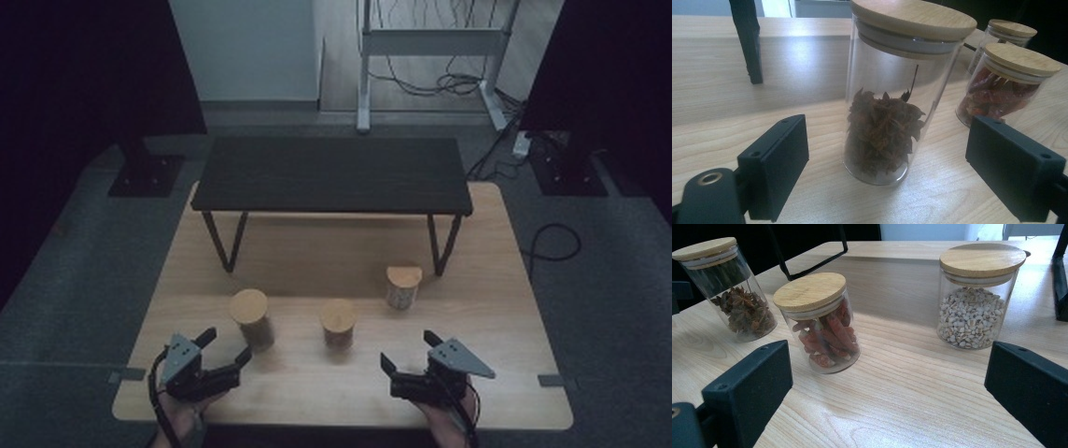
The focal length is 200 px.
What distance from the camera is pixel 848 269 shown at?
504 mm

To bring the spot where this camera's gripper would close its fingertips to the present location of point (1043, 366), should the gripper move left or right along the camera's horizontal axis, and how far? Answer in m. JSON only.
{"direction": "right", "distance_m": 0.049}

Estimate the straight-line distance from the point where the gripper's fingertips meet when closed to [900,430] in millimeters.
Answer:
74

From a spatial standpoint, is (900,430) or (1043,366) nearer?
(1043,366)

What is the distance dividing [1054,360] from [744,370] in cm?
23.2

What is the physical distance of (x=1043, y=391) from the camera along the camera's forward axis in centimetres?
6.5

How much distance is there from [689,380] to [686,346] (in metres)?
0.104

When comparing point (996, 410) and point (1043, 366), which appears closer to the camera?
point (1043, 366)

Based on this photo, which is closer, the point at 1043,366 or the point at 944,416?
the point at 1043,366

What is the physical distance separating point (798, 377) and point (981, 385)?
0.173 meters

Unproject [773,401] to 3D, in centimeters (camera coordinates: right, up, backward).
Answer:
(-3.6, -2.4, -7.6)

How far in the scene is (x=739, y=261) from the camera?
9.87 inches

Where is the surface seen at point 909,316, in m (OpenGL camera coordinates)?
(0.054, 0.028, -0.277)

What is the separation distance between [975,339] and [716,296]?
30.0cm

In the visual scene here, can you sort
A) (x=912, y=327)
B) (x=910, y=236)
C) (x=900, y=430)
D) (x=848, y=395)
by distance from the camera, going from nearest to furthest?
(x=900, y=430)
(x=848, y=395)
(x=912, y=327)
(x=910, y=236)

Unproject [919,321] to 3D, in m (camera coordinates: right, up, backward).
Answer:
(0.063, 0.019, -0.262)

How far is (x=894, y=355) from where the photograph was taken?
0.217 metres

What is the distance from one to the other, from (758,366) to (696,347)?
12.70 inches

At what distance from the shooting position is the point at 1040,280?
296mm

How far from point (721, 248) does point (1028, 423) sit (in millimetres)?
302

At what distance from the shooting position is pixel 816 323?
0.173 meters

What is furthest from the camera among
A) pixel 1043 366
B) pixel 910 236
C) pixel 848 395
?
pixel 910 236

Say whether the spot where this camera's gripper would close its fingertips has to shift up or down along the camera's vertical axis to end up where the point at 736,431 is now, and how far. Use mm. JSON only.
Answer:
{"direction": "down", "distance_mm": 21}

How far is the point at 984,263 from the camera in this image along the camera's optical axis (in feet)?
0.537

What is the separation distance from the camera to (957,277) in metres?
0.172

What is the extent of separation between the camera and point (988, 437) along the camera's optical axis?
13.5 cm

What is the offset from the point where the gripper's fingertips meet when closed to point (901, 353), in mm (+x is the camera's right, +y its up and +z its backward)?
(26, -12, -106)
